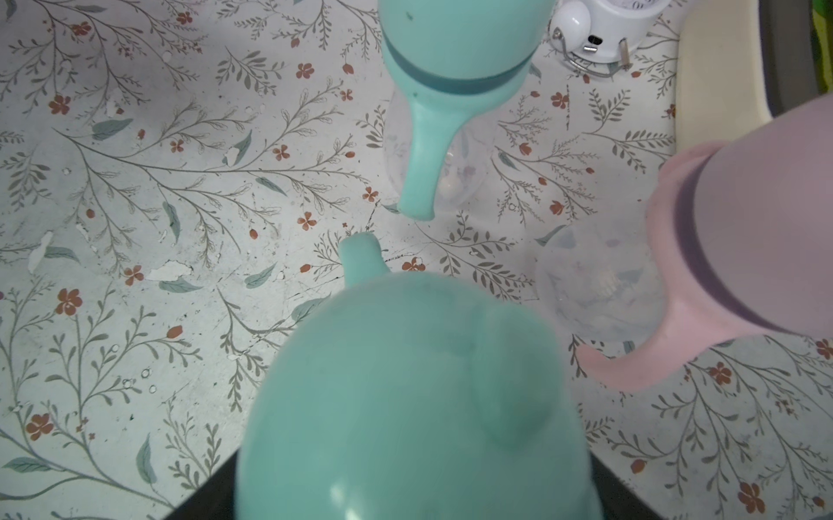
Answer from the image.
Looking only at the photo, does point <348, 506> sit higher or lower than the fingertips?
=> In the photo, point <348, 506> appears lower than the fingertips.
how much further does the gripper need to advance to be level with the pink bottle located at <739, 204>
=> Still 0.031 meters.
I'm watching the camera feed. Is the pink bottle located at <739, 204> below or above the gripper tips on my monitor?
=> The pink bottle located at <739, 204> appears above the gripper tips in the photo.
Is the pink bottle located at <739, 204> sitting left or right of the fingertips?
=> Hmm, right.
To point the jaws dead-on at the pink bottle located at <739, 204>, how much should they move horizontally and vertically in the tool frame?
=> It's 0.107 meters to the right and 0.059 meters up in the gripper's frame.
